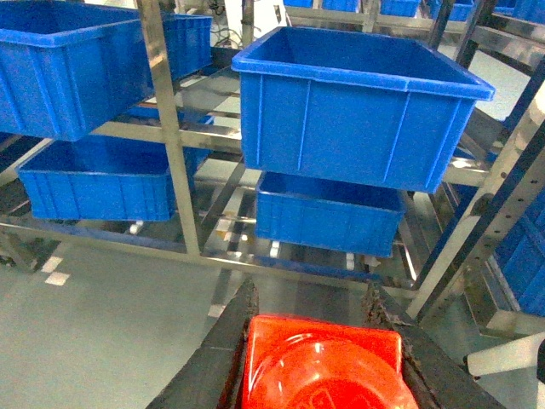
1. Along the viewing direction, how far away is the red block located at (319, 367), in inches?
2.5 inches.
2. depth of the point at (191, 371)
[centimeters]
6.4 centimeters.
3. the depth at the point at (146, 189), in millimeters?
1008 millimeters.
